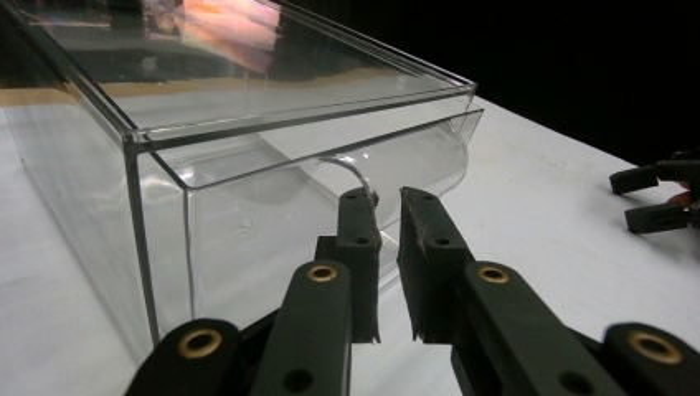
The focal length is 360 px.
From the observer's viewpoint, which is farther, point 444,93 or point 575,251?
point 575,251

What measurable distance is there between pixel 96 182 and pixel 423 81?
0.497ft

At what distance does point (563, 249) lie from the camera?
0.281 m

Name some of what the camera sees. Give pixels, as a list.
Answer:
- clear plastic drawer box (248, 124)

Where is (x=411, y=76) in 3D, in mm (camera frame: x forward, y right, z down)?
(188, 32, -64)

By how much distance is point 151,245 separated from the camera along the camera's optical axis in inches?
2.72

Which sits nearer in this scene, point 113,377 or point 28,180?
point 113,377

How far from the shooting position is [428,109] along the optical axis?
145mm

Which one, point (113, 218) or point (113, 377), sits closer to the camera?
point (113, 218)

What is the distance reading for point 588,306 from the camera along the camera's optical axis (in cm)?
23.3

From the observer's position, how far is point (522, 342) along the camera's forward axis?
0.053 m

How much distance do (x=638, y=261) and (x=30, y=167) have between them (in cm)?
43.5

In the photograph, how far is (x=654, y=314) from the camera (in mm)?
242

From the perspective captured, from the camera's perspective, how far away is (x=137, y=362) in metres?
0.142

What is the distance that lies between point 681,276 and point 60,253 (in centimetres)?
42.9

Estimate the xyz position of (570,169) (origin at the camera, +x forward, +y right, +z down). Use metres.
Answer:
(0.428, 0.264, -0.035)

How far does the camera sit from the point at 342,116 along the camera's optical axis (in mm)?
99

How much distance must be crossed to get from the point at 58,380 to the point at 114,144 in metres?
0.124
